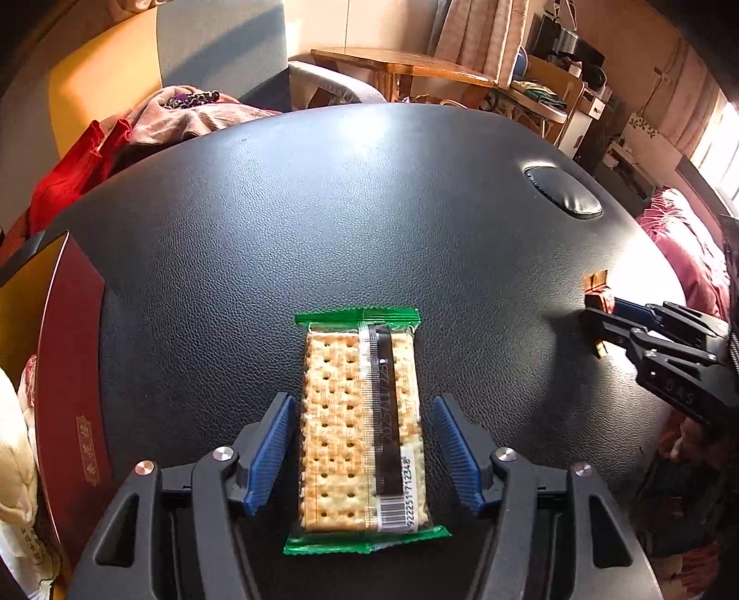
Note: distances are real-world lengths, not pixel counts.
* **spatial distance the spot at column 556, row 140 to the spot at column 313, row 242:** 77.4 inches
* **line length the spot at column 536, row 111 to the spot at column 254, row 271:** 63.1 inches
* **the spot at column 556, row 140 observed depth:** 47.7 inches
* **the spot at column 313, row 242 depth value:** 7.0 inches
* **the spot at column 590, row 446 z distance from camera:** 4.7 inches
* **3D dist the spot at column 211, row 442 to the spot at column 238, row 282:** 3.6 inches
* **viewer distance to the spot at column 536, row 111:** 36.8 inches
